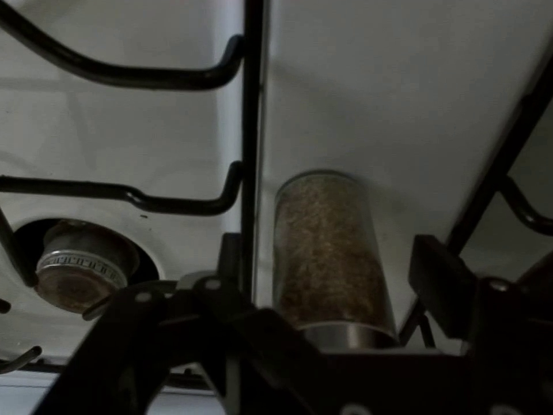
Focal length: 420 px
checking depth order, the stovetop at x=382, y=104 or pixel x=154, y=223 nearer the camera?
the stovetop at x=382, y=104
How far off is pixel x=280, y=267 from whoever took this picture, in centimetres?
roughly 16.3 centimetres
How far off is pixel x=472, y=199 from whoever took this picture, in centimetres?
roughly 20.3 centimetres
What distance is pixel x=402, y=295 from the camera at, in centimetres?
roughly 25.6 centimetres
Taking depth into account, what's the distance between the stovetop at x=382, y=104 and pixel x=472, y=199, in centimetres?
roughly 7.1 centimetres
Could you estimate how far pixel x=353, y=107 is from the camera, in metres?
roughly 0.168 metres
